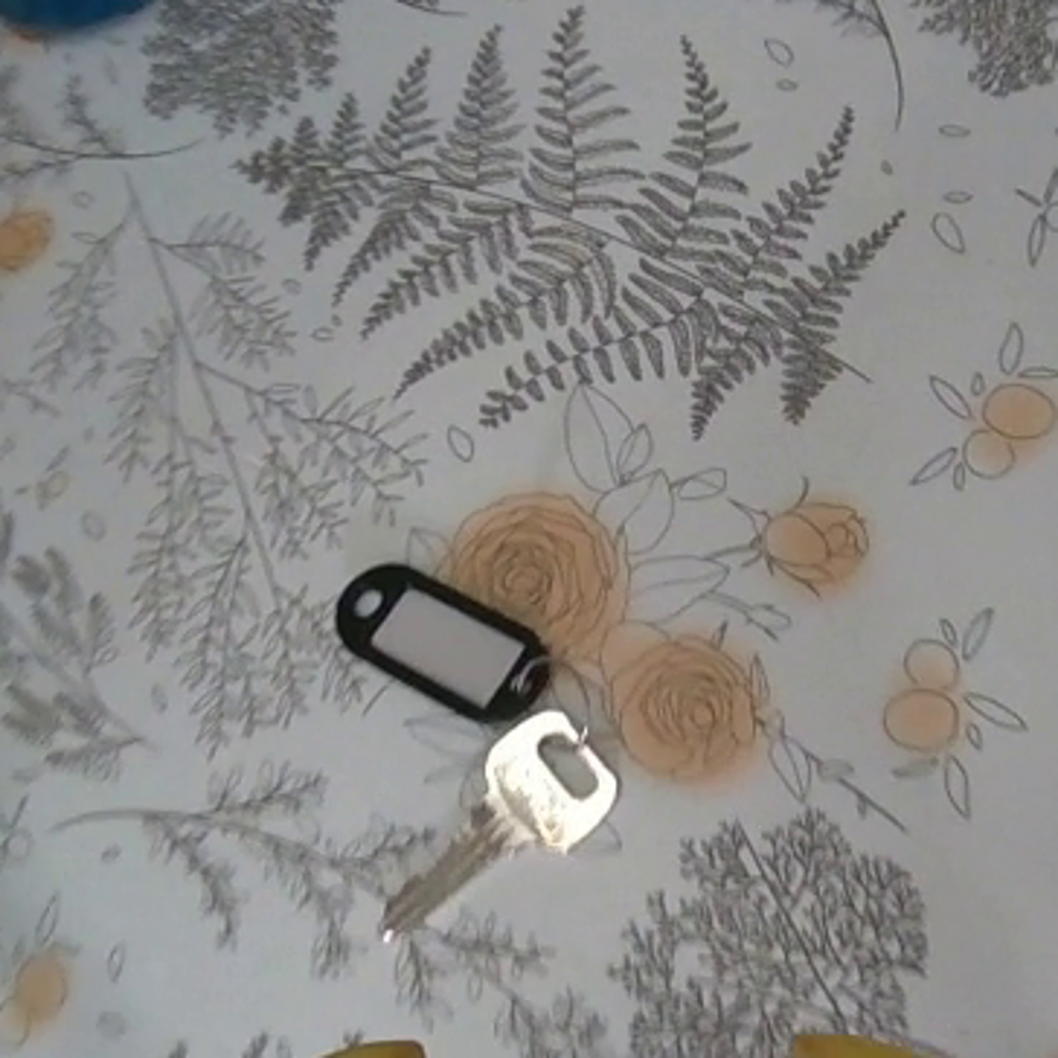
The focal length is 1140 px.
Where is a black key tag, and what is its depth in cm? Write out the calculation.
Pixel: (428, 635)
Opposite edges: (416, 690), (467, 598)
Size in the image = sqrt((467 - 416)^2 + (690 - 598)^2) = 105 px
Actual size ≈ 2.1 cm
Depth = focal length * actual size / size in the image = 1140 * 2.1 / 105 = 22.8 cm
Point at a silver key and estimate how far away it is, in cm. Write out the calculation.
Pixel: (524, 809)
Opposite edges: (384, 913), (589, 751)
Size in the image = sqrt((589 - 384)^2 + (913 - 751)^2) = 261 px
Actual size ≈ 5.0 cm
Depth = focal length * actual size / size in the image = 1140 * 5.0 / 261 = 21.8 cm
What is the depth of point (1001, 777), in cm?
19.5
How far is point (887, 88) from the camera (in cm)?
23.6
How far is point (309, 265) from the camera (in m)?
0.263
